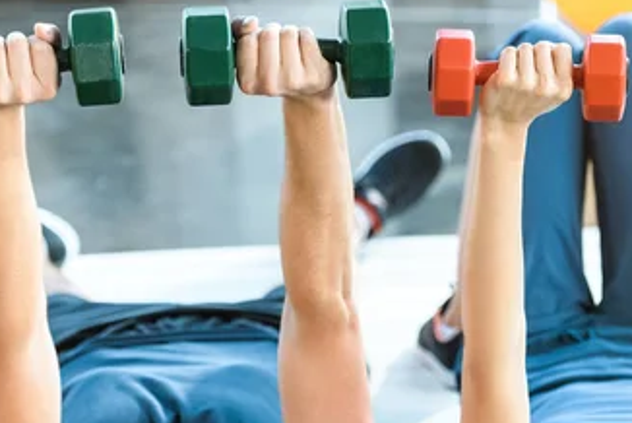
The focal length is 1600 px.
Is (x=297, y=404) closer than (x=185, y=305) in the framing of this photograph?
Yes

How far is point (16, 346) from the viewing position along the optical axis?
1961 mm

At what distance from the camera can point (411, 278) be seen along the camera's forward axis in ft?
11.0

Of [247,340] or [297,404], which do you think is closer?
[297,404]

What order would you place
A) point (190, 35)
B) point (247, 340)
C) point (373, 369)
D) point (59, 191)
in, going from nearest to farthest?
1. point (190, 35)
2. point (247, 340)
3. point (373, 369)
4. point (59, 191)

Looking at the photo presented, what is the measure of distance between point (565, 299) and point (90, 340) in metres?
0.73

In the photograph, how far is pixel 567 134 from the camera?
99.8 inches

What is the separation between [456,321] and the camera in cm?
280

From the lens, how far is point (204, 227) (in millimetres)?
3845

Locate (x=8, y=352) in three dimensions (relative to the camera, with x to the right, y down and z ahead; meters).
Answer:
(-0.37, 0.17, 1.96)

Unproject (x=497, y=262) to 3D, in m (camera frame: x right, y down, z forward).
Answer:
(0.22, 0.06, 1.91)

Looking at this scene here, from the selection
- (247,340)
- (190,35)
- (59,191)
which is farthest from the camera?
(59,191)

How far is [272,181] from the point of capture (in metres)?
4.11

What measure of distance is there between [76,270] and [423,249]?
29.4 inches

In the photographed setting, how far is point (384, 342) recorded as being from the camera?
3086mm

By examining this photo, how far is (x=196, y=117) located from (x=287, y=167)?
102 inches

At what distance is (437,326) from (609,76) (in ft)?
3.58

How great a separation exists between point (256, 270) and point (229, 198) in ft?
2.08

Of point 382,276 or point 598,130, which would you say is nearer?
point 598,130

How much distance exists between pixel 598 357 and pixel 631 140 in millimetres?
359

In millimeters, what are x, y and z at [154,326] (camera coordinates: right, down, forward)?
(-251, 179, 2504)

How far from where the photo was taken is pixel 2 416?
77.6 inches

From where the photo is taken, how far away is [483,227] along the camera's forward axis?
75.2 inches
